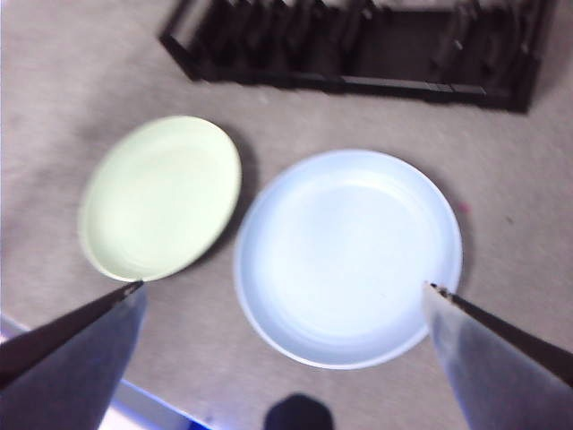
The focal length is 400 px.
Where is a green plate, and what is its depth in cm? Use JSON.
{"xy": [161, 197], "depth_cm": 47.7}
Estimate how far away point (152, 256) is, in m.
0.449
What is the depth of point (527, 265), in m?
0.327
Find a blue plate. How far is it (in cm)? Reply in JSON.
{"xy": [349, 255], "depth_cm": 37.8}
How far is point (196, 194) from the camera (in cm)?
46.3
